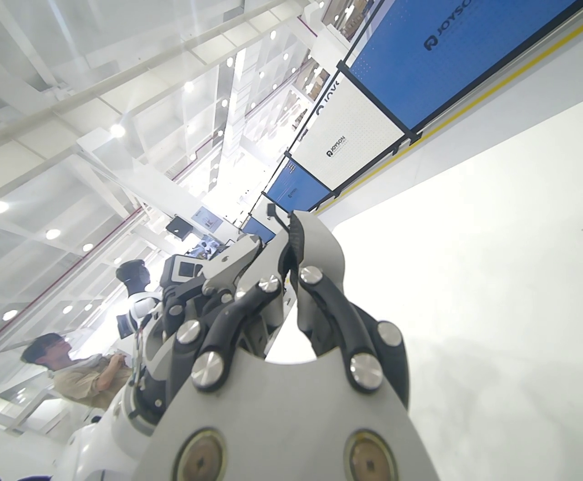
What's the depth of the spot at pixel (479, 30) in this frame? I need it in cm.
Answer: 135.1 centimetres.
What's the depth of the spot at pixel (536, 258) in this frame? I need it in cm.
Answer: 21.7 centimetres.
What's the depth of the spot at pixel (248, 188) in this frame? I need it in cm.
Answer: 565.5 centimetres.
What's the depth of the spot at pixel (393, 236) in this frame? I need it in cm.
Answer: 45.1 centimetres.
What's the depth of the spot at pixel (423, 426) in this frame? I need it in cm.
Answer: 21.1 centimetres.
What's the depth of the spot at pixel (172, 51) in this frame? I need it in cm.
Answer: 312.5 centimetres.
